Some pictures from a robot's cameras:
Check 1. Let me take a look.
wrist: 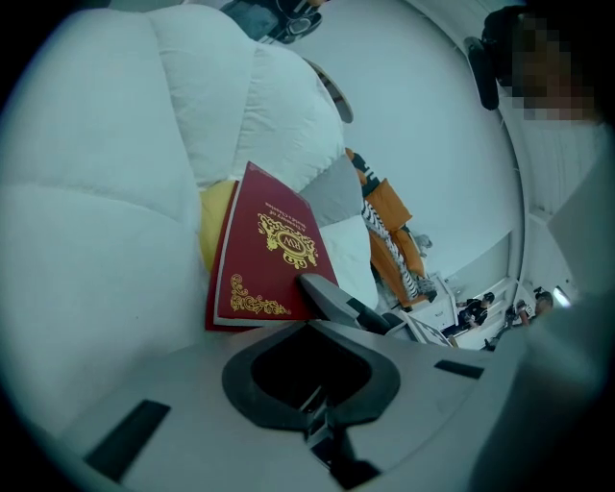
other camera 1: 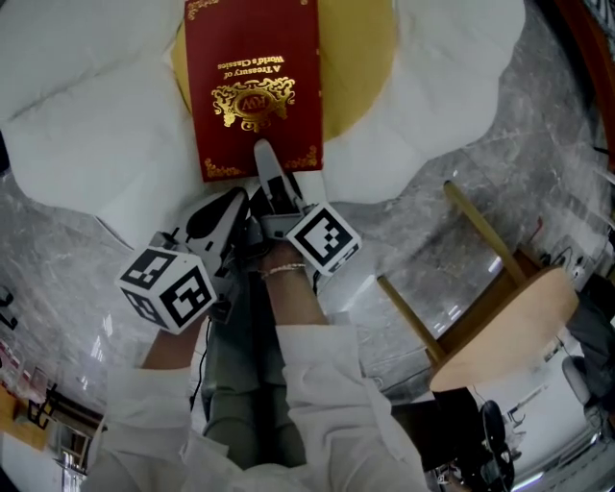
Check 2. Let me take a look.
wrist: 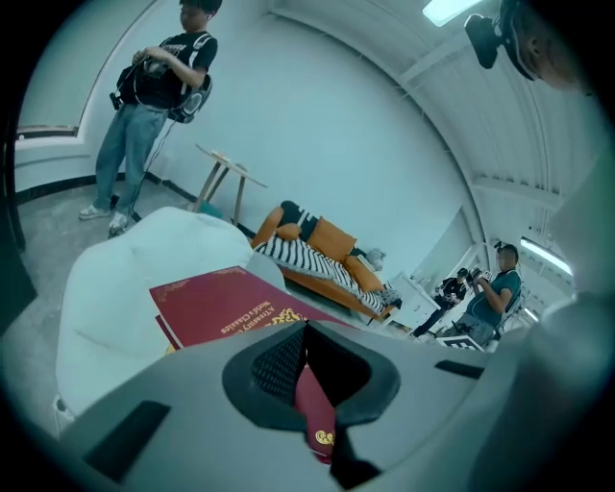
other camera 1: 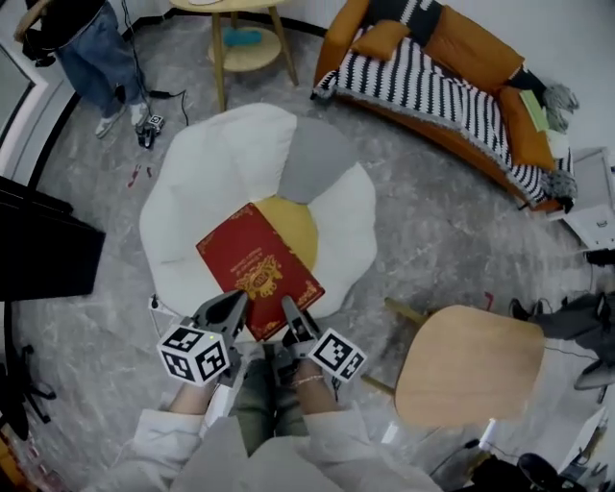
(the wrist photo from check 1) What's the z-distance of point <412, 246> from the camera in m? 1.27
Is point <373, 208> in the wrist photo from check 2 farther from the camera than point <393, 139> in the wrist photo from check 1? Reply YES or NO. YES
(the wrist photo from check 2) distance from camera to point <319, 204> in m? 1.65
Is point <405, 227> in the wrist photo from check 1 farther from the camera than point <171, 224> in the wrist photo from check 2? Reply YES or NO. YES
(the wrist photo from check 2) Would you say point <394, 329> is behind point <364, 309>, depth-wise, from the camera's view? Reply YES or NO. YES
